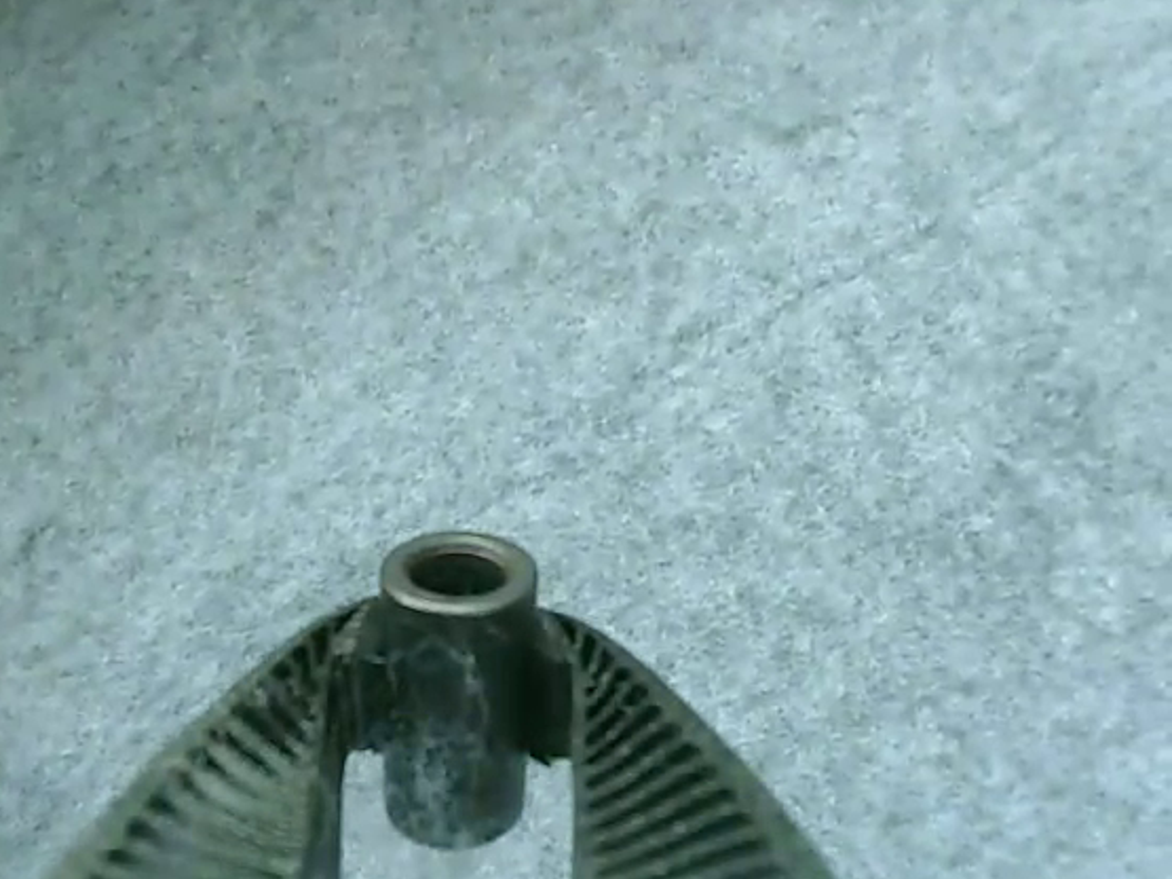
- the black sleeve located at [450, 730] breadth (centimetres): 2.6
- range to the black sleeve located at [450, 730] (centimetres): 11.1
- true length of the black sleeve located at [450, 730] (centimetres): 4.0
